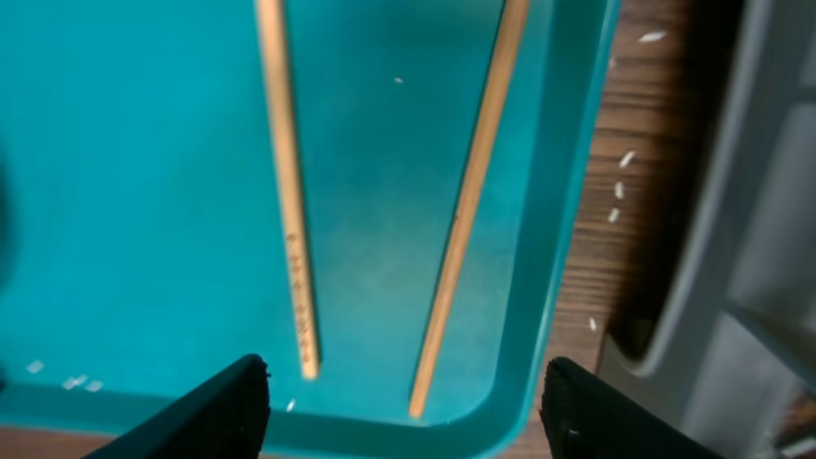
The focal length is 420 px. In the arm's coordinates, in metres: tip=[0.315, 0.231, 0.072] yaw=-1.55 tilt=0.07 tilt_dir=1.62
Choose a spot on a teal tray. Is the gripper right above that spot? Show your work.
Teal tray: pixel (145, 291)
Going straight down, the gripper lands at: (418, 235)
Gap right in the image ≈ -0.124 m
Gap up in the image ≈ -0.034 m
Image right, in the arm's axes = (cos(yaw), sin(yaw)) = (cos(-1.55), sin(-1.55)) = (0.021, -1.000)
Image up, in the arm's axes = (-sin(yaw), cos(yaw)) = (1.000, 0.021)
Move = gap right × image right + gap up × image up = -0.124 × (0.021, -1.000) + (-0.034) × (1.000, 0.021) = (-0.037, 0.123) m
New position = tip + move = (0.315, 0.231) + (-0.037, 0.123) = (0.278, 0.354) m
Distance to move = √((-0.037)² + 0.123²) = 0.128 m
Lined up (within 0.02 m)? 0.128 ≥ 0.02, so no
